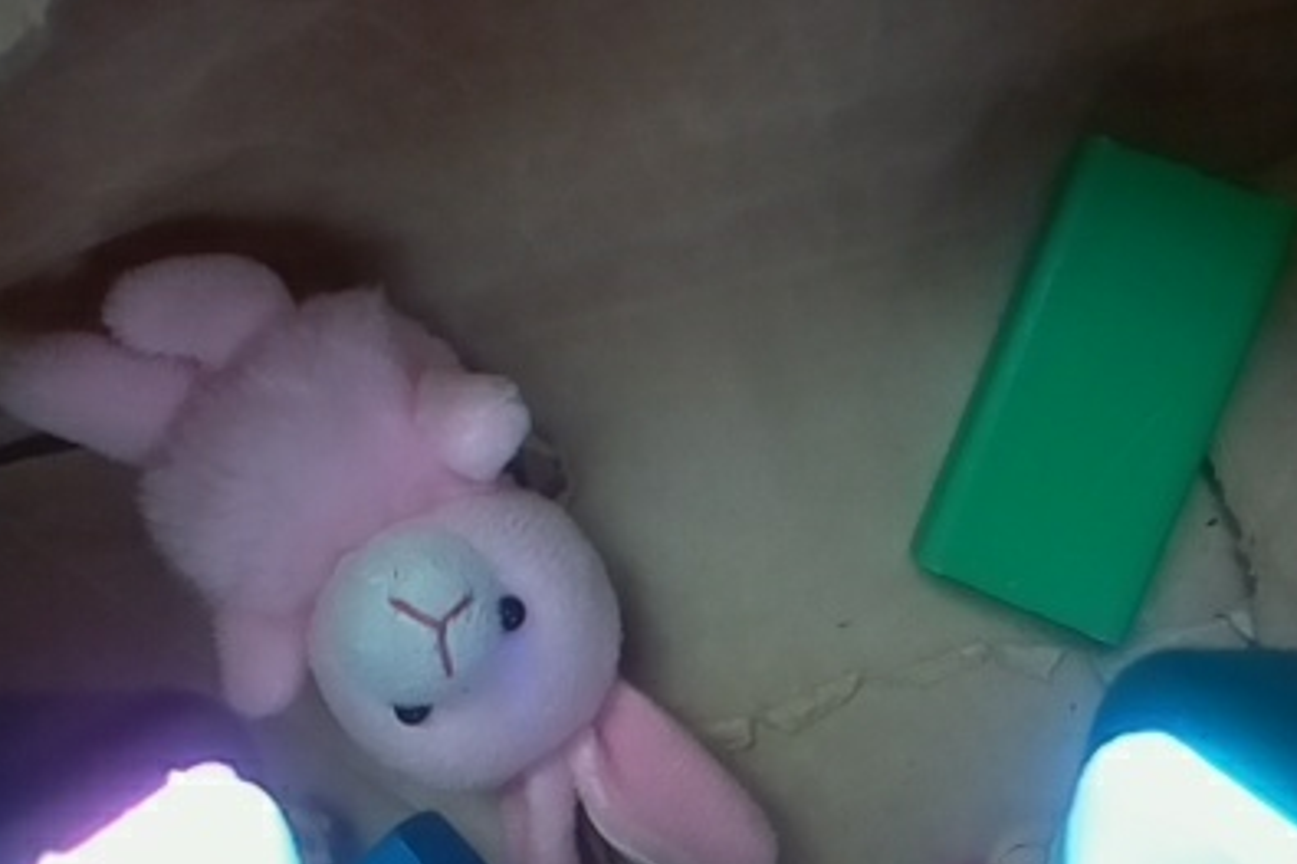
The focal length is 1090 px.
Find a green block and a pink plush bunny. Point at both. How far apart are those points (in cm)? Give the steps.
Green block: at (1111, 379), depth: about 13.4 cm
Pink plush bunny: at (405, 550), depth: about 11.7 cm
Offset in the image plane: about 8.6 cm
Depth offset = 13.4 - 11.7 = 1.7 cm
Straight-line distance = sqrt(offset in the image plane^2 + depth offset^2) = sqrt(8.6^2 + 1.7^2) = 8.8 cm
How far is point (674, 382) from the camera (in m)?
0.15
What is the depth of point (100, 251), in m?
0.13
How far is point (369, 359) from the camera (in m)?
0.12
